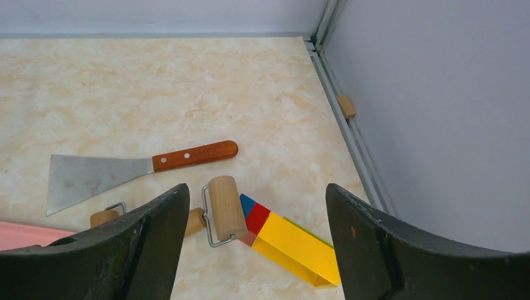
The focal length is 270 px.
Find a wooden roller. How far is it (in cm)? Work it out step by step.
Position in the image: (227, 209)
Opposite edges: (219, 176), (233, 237)
Span in pixels = √((233 − 219)² + (237 − 176)²) = 63 px
Actual span ≈ 6.2 cm
Depth = focal length × actual span / span in pixels = 270 × 6.2 / 63 = 26.6 cm
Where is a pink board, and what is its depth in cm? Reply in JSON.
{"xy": [20, 235], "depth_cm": 29.9}
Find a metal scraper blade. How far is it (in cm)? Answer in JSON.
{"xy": [83, 176], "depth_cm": 34.5}
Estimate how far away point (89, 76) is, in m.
0.423
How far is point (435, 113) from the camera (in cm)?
35.5
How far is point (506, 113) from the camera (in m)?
0.273
